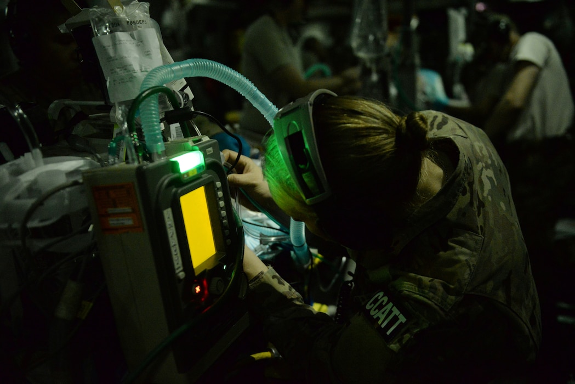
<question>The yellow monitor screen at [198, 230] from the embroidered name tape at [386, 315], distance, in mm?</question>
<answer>336 mm</answer>
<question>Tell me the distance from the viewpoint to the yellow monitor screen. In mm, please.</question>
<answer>857 mm</answer>
